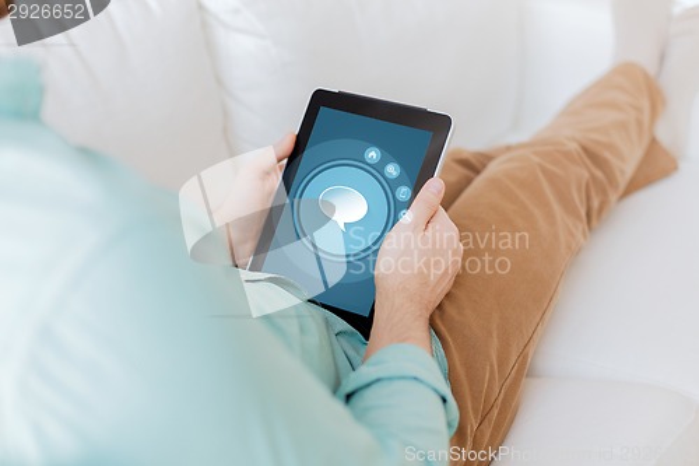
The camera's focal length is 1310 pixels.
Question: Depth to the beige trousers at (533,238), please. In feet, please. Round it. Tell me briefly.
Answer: 6 feet.

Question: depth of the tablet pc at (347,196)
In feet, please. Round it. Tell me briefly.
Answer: I'd say 5 feet.

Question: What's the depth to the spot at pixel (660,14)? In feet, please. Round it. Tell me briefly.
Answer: Roughly 7 feet from the viewpoint.

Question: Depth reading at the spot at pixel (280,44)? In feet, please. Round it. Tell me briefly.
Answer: It's about 6 feet away.

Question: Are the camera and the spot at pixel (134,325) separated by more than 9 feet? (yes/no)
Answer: no

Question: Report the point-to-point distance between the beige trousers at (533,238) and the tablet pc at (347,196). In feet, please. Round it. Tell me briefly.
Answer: roughly 1 foot

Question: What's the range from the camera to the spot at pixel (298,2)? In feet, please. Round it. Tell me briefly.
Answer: I'd estimate 6 feet.

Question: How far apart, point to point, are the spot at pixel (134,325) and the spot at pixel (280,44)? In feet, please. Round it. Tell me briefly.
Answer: Around 3 feet.

